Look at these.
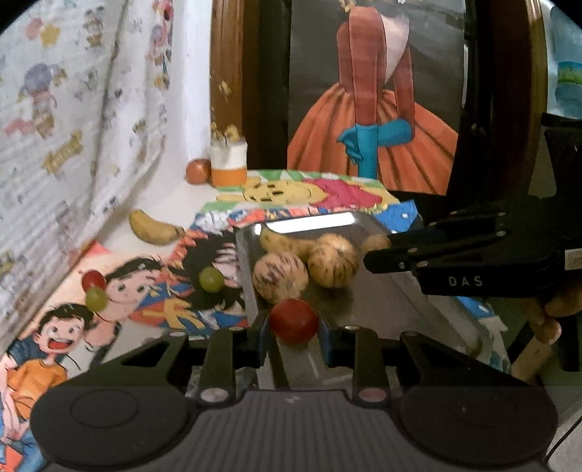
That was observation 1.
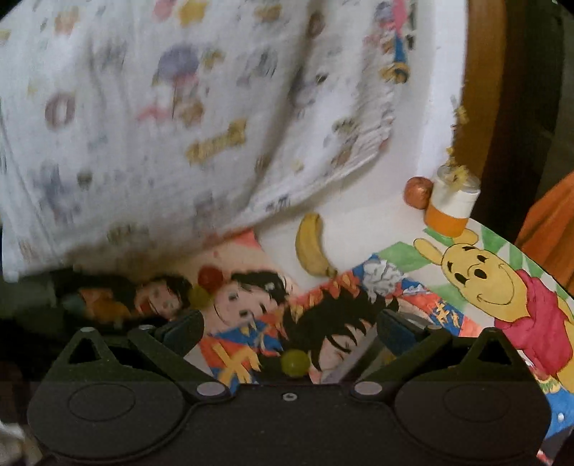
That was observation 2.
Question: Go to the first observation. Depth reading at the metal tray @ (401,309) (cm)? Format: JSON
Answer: {"result_cm": 24.9}

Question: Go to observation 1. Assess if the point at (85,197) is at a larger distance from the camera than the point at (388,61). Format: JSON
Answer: {"result": false}

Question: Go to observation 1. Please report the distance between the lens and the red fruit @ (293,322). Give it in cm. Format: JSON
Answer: {"result_cm": 14.7}

